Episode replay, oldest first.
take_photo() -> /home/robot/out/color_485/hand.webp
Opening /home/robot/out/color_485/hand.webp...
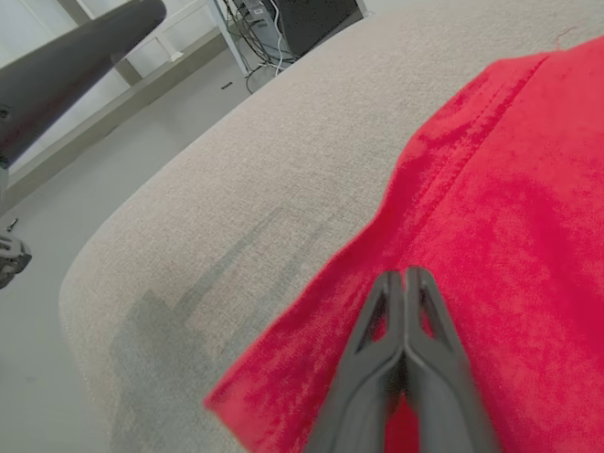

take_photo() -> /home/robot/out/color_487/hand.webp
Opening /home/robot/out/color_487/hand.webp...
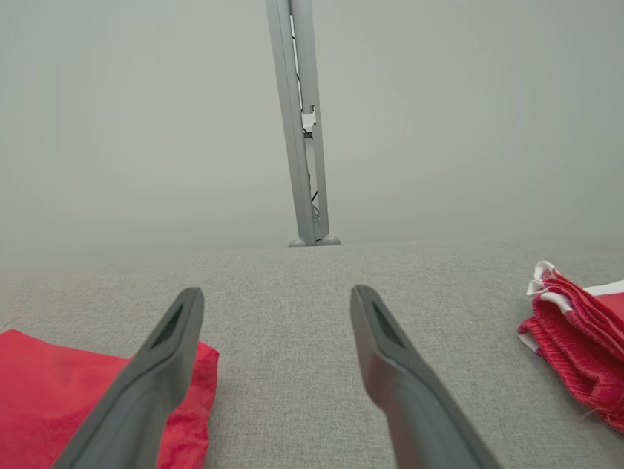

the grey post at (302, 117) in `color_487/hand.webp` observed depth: 706 mm
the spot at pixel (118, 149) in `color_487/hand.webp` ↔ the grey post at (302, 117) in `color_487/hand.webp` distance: 390 mm
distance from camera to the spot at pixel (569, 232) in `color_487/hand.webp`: 754 mm
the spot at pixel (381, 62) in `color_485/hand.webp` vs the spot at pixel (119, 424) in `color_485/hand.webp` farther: the spot at pixel (381, 62) in `color_485/hand.webp`
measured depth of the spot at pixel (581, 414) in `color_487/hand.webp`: 232 mm
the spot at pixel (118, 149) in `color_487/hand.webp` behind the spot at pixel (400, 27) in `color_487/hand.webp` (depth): 109 mm
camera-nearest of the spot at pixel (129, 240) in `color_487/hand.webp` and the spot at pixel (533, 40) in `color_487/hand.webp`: the spot at pixel (533, 40) in `color_487/hand.webp`
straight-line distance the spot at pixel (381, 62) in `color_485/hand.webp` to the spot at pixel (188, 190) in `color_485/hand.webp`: 197 mm
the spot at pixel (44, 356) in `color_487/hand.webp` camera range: 231 mm
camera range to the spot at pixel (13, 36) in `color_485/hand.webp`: 2039 mm
